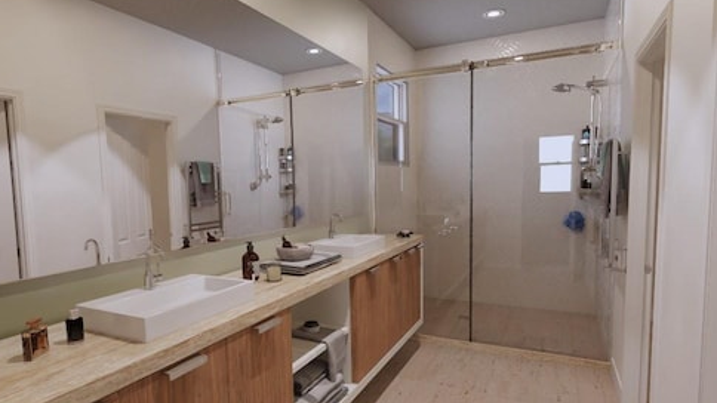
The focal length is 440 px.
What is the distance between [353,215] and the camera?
11.4 feet

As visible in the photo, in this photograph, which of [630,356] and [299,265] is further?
[630,356]

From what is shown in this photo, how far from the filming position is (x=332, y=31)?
10.4 feet

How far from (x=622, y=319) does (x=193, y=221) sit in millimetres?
2538

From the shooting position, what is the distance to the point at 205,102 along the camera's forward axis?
6.72 feet

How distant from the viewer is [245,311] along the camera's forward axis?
146cm

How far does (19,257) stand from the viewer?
1315 millimetres

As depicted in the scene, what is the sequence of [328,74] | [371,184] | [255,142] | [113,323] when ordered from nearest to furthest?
[113,323] → [255,142] → [328,74] → [371,184]

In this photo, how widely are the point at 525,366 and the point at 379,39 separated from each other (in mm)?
2927

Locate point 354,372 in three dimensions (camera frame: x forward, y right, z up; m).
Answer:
(2.31, -0.02, -0.92)

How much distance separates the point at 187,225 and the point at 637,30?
2.53 meters

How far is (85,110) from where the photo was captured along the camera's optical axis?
1.49 m

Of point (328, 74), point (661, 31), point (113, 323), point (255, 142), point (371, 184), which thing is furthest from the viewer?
point (371, 184)

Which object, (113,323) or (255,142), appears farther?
(255,142)

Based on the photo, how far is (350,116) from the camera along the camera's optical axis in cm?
342

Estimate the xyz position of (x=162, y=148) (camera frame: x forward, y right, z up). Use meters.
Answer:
(1.81, -0.83, 0.22)

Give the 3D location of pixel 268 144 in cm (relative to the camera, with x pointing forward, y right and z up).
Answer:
(257, -54, 34)

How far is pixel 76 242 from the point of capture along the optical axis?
1.47m

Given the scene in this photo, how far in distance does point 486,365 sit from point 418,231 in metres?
1.29

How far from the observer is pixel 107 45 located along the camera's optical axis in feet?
5.18

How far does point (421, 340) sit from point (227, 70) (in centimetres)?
266

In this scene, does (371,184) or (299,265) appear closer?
(299,265)

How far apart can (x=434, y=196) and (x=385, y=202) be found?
506 millimetres
